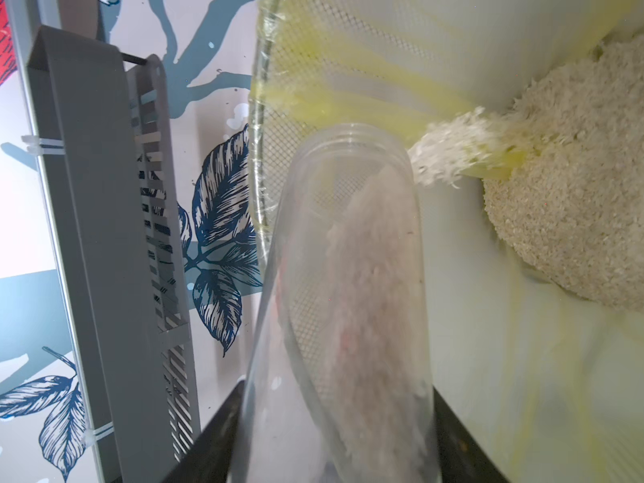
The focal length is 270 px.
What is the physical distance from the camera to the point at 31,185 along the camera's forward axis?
0.286 metres

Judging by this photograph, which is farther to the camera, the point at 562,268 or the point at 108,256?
the point at 562,268

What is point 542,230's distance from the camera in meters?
0.249

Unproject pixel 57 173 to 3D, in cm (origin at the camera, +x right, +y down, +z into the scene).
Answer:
(-23.5, -5.7, 25.0)

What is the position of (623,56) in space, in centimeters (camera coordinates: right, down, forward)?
(22.7, -13.1, 19.3)

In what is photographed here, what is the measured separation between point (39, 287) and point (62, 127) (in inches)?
9.27

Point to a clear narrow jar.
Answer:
(344, 271)

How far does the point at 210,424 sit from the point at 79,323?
291 millimetres

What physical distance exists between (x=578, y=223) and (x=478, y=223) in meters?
0.081

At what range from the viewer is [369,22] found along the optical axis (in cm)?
15.8

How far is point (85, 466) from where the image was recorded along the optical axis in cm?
35.8

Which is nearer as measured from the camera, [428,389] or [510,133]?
[428,389]

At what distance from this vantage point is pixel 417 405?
0.071 metres

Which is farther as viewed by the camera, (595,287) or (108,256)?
(595,287)

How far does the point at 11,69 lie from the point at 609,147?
1.722ft

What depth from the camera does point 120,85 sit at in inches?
7.04

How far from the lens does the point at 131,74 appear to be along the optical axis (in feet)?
0.638

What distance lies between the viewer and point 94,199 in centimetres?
17.8
